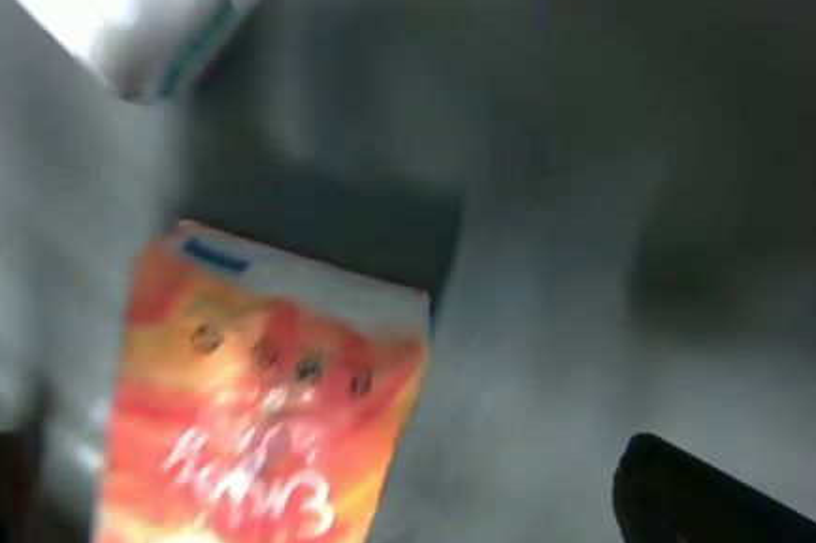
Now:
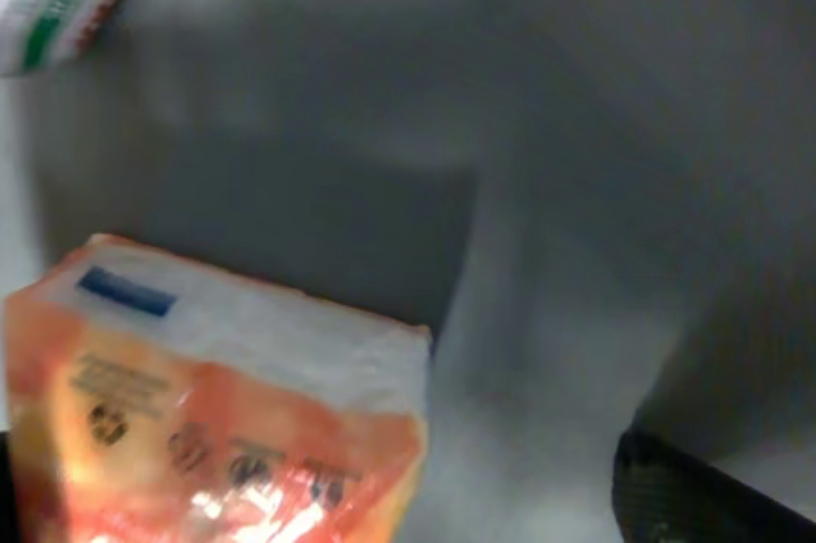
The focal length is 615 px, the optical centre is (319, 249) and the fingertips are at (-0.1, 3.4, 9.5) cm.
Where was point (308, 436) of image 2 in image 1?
[348, 347]
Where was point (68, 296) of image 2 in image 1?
[179, 254]
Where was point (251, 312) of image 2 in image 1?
[304, 272]
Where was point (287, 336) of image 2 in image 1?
[330, 287]
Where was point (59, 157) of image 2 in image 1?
[166, 169]
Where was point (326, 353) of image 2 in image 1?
[358, 298]
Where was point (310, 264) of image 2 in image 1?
[341, 254]
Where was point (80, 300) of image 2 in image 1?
[186, 257]
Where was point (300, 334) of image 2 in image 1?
[339, 287]
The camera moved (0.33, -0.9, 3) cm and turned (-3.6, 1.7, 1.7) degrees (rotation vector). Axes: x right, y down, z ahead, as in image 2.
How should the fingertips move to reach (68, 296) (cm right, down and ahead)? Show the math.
Match in image 1: (179, 254)
Lens distortion: small
With the camera's turn undone = (179, 254) rotated by (3.6, -1.7, -1.7) degrees = (159, 220)
Parallax in x = 159 - 68 = 91 px
Pixels from centre = 159 - 319 = -160 px
Depth = (focal length * move right - pixels from centre * move ahead) / parallax = (615 * 0.33 - (-160) * 3) / 91 = (202.95 - (-480)) / 91 = 682.95 / 91 = 7.5 cm
Right of the camera = (x - centre x) * depth / focal length = (68 - 319) * 7.5 / 615 = -3.1 cm
Down from the camera = (y - centre y) * depth / focal length = (296 - 249) * 7.5 / 615 = 0.6 cm
Offset = (right, down, depth) - fingertips = (-3.1, 0.6, 7.5) - (-0.1, 3.4, 9.5) = (-3.0, -2.8, -2.0) cm
Would the fingertips close on that exact spot? no
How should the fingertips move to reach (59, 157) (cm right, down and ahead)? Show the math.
Match in image 1: (166, 169)
Lens distortion: small
With the camera's turn undone = (166, 169) rotated by (3.6, -1.7, -1.7) degrees = (142, 133)
Parallax in x = 142 - 59 = 83 px
Pixels from centre = 142 - 319 = -177 px
Depth = (focal length * move right - pixels from centre * move ahead) / parallax = (615 * 0.33 - (-177) * 3) / 83 = (202.95 - (-531)) / 83 = 733.95 / 83 = 8.8 cm
Right of the camera = (x - centre x) * depth / focal length = (59 - 319) * 8.8 / 615 = -3.7 cm
Down from the camera = (y - centre y) * depth / focal length = (157 - 249) * 8.8 / 615 = -1.3 cm
Offset = (right, down, depth) - fingertips = (-3.7, -1.3, 8.8) - (-0.1, 3.4, 9.5) = (-3.6, -4.7, -0.7) cm
Would the fingertips close on that exact spot? no
